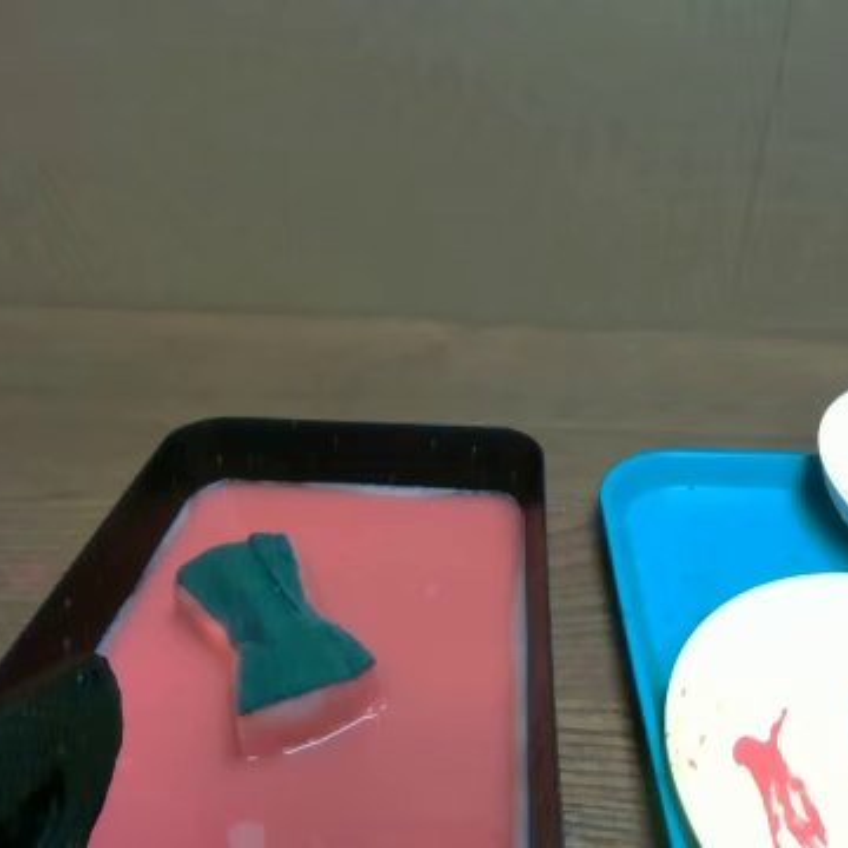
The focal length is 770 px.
1. With 80 millimeters more along my pointing direction, would I still be short of the white plate @ 785,651?
Yes.
2. how far sideways is the white plate @ 785,651 from the tool tip
Report lengths in millimeters. A rough figure will do.
Right by 116 millimeters.
3. In the photo, does the dark green sponge @ 305,656 appear to the left of the hand?
Yes.
4. Would the hand remain short of the dark green sponge @ 305,656 following a 95 millimeters forward move along its axis?
Yes.
